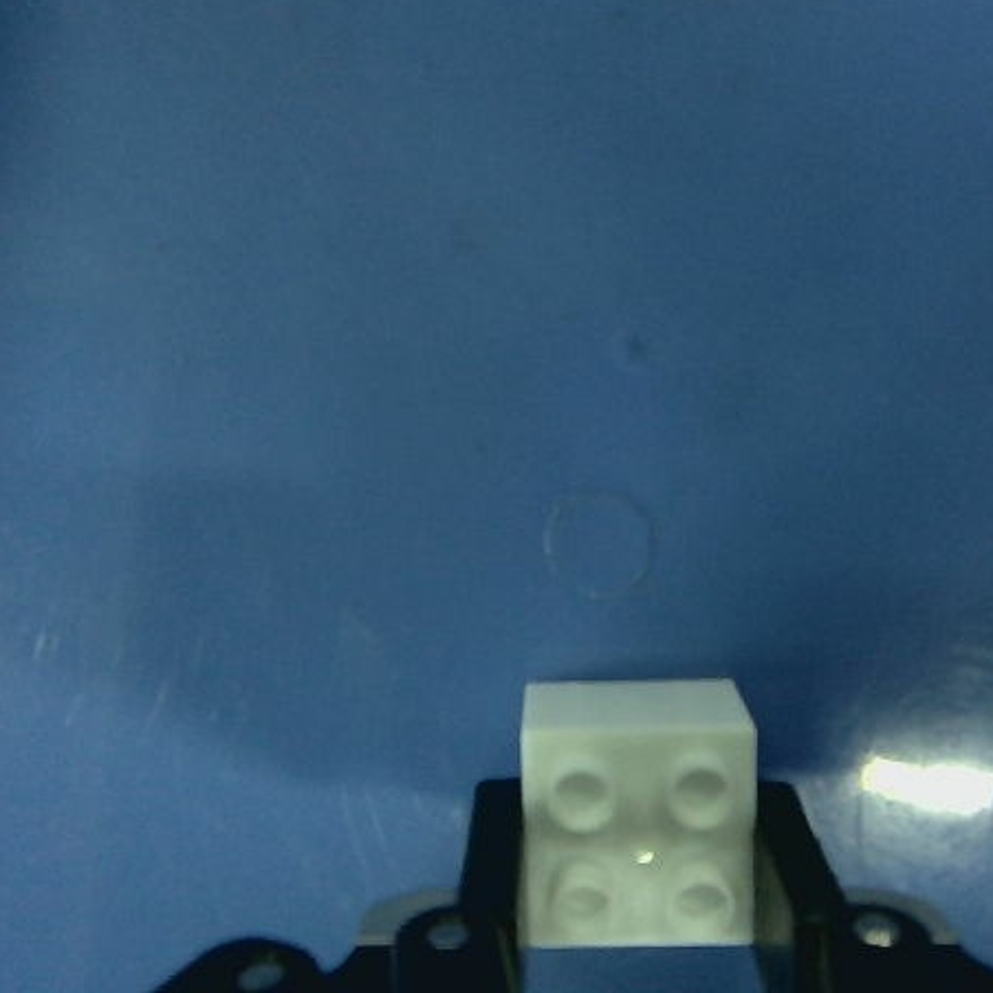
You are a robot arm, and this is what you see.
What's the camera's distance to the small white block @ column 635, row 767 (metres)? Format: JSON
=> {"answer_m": 0.14}
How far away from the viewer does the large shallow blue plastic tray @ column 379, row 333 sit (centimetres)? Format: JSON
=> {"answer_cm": 15}
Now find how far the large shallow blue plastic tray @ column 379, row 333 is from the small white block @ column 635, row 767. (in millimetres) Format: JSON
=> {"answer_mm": 72}
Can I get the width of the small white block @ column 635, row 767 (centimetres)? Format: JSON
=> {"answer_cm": 3}
